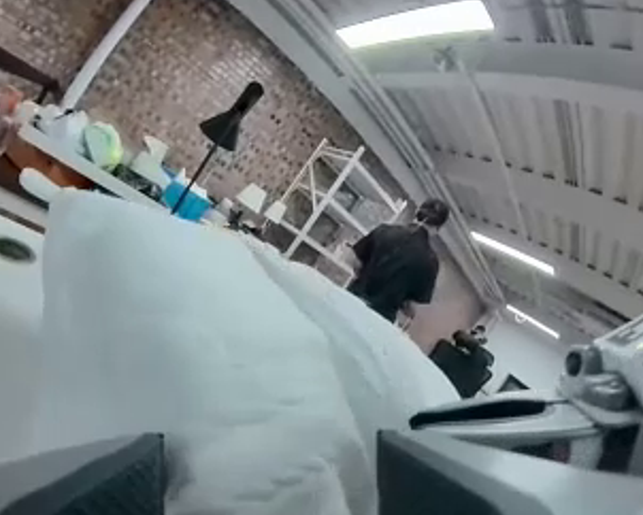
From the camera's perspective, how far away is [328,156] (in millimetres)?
3268

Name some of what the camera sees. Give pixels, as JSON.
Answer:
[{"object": "white fabric", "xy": [224, 445]}]

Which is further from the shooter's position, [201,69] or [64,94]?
[201,69]

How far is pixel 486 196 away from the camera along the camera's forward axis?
4.325 m

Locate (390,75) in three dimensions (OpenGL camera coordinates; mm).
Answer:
(640, 1609, -2692)

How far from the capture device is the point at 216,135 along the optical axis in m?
0.872

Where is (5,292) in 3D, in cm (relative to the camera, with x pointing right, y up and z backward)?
(-31.6, -3.1, -23.3)

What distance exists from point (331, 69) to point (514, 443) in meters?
3.580

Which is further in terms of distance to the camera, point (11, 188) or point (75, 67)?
point (75, 67)

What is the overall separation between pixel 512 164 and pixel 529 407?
3.894 metres

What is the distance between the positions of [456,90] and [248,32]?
1970 mm

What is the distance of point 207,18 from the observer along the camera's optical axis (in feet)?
7.575

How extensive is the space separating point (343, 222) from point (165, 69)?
7.745 feet

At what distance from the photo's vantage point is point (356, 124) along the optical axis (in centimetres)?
351.8

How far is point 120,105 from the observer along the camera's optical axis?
2180mm

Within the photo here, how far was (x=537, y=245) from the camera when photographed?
14.341 ft

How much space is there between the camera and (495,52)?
200.3 centimetres
